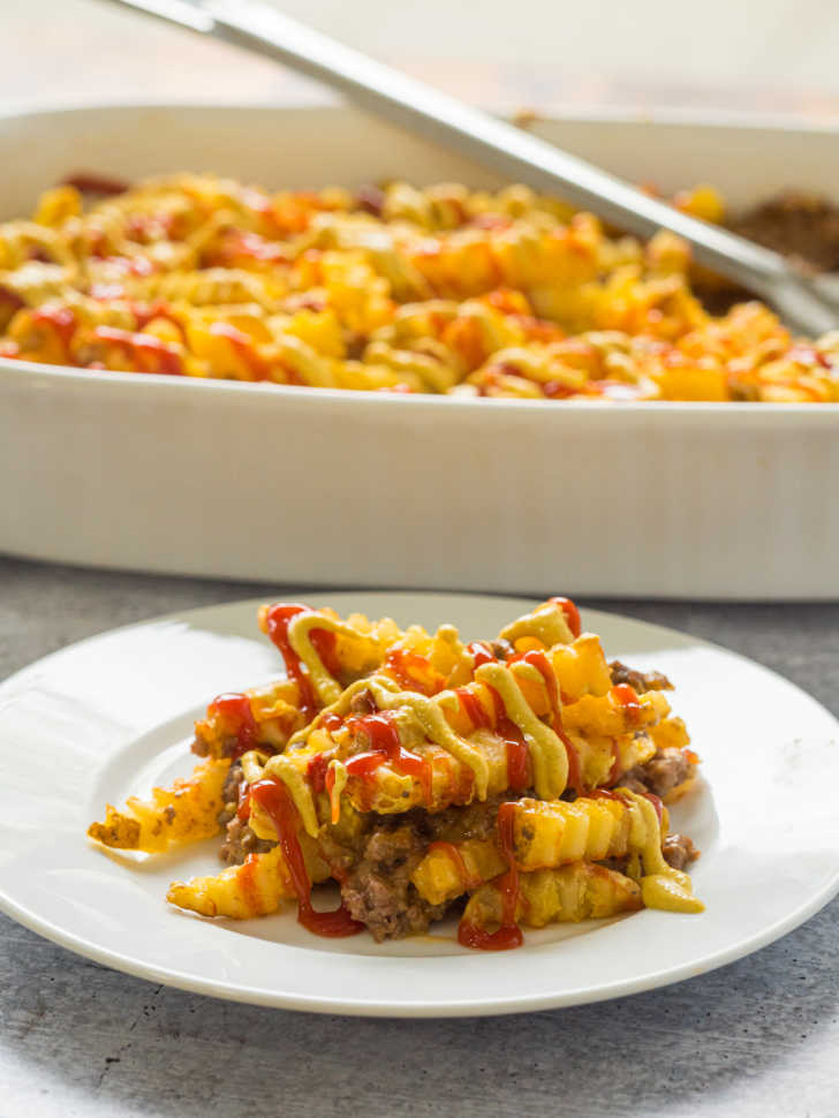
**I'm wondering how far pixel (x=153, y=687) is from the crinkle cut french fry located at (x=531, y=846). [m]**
0.159 metres.

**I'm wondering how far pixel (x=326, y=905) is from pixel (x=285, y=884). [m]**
0.013 metres.

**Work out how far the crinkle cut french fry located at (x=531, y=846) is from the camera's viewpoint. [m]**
0.574 metres.

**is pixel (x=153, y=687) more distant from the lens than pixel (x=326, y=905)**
Yes.

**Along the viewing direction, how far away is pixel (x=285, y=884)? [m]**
0.586 metres.

